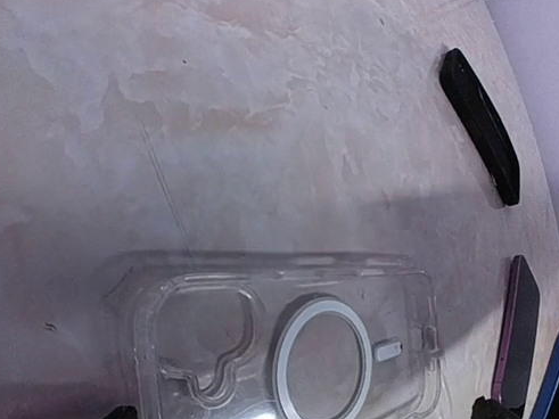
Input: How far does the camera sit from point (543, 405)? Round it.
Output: 11 centimetres
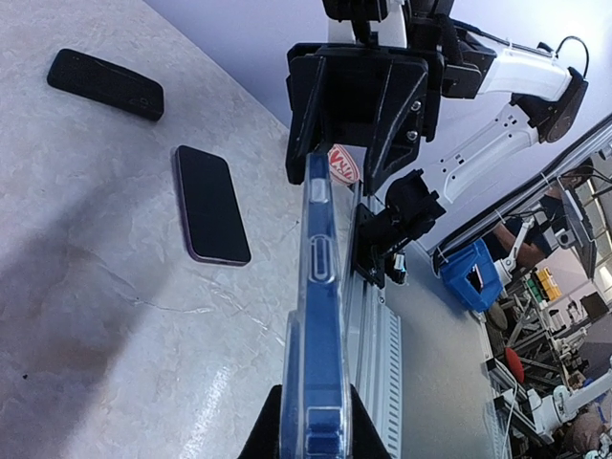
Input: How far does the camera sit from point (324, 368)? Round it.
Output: 6 centimetres
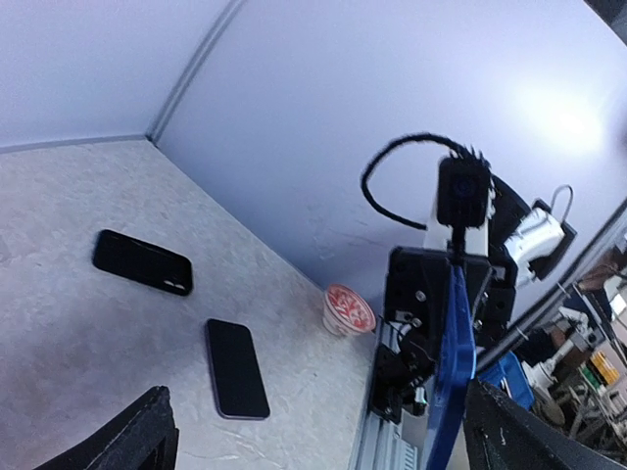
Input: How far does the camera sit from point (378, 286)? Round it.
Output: 80 centimetres
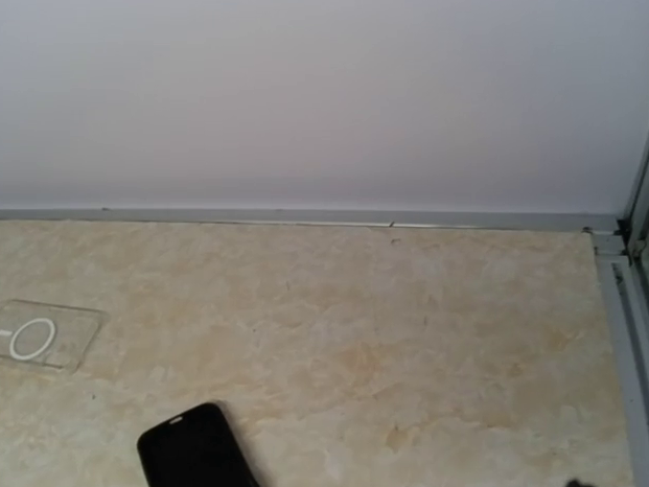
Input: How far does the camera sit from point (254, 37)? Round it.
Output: 48 centimetres
